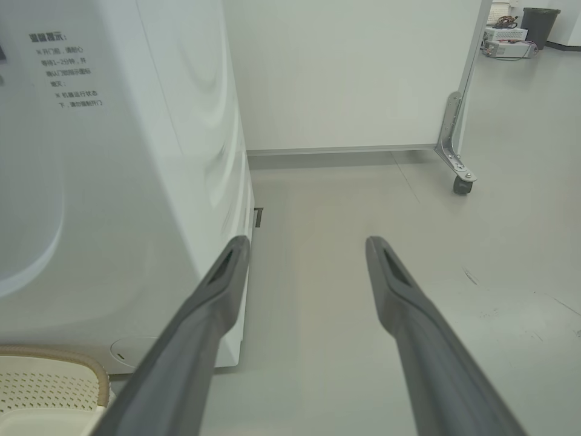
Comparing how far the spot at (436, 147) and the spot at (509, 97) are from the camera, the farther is the spot at (509, 97).
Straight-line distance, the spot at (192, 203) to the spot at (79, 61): 5 inches.
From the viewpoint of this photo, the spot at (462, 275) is 22 inches away.
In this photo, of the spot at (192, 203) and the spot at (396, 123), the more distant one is the spot at (396, 123).
